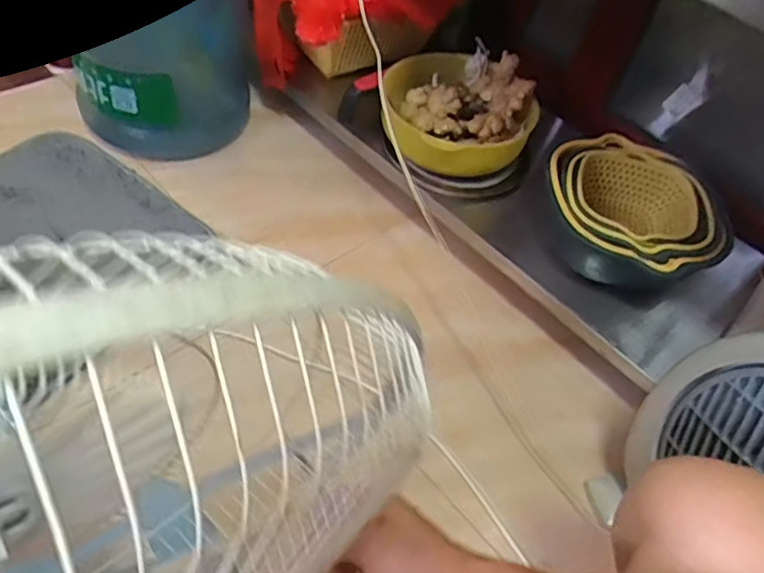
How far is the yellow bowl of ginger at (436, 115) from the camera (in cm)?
91.6
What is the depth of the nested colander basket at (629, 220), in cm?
82.8
